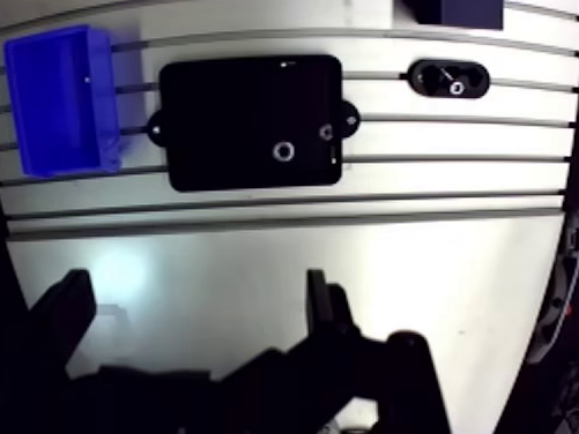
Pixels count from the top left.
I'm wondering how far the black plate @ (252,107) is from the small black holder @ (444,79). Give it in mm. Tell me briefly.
Between the small black holder @ (444,79) and the black plate @ (252,107), the distance is 219 mm.
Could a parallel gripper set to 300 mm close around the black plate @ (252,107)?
yes
